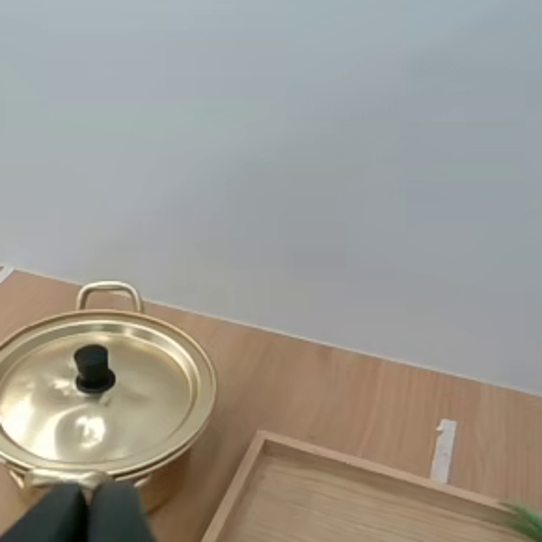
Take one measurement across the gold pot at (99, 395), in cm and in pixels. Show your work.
True size ≈ 16.3 cm
Opposite edges: (32, 326), (173, 490)
Size in the image = √((173 - 32)² + (490 - 326)²) = 216 px
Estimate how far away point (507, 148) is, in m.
0.488
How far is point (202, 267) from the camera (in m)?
0.656
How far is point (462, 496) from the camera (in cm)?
47.5
